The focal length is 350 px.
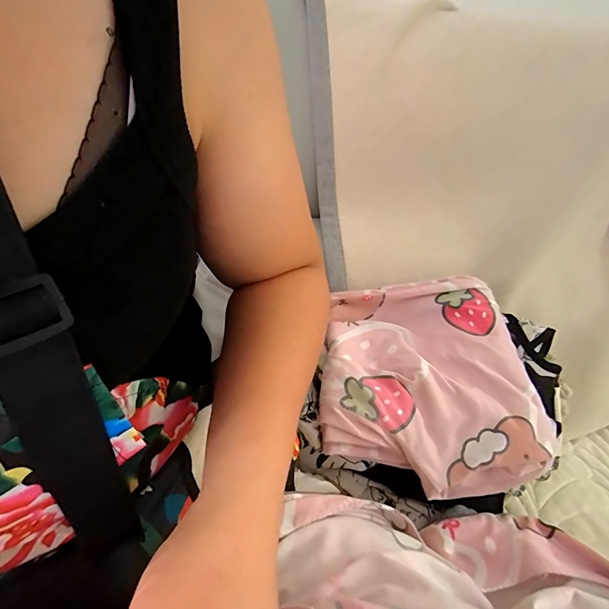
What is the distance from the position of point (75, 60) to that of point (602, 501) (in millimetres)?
557

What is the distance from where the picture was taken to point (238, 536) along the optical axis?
5.43 inches

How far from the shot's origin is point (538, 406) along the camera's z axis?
323 millimetres

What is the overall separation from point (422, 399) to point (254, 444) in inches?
8.01

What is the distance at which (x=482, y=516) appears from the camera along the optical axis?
305 millimetres

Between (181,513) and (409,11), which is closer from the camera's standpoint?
(181,513)

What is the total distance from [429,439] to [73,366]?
0.930ft

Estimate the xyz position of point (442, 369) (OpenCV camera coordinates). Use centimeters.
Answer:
(13.6, 6.4, 34.0)

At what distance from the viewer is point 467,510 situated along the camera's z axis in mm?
317

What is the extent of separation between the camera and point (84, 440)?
0.14 metres

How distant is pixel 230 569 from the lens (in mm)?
129

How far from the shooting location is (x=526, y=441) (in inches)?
11.84

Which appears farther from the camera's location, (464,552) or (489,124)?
(489,124)

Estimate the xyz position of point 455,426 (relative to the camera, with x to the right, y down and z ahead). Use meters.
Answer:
(0.136, 0.110, 0.311)

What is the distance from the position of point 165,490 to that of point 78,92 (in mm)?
241

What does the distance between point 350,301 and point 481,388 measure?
0.16m

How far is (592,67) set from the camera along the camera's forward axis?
1.439 feet

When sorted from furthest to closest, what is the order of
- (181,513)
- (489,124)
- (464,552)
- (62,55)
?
(489,124) → (464,552) → (181,513) → (62,55)

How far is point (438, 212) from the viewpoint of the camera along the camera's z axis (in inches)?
22.38

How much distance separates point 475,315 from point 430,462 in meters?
0.16

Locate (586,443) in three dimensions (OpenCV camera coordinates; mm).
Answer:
(354, 175, 434)

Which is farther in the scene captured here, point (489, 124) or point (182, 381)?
point (489, 124)

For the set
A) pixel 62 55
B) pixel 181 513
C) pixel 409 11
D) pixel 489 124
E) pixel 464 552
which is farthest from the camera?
pixel 409 11
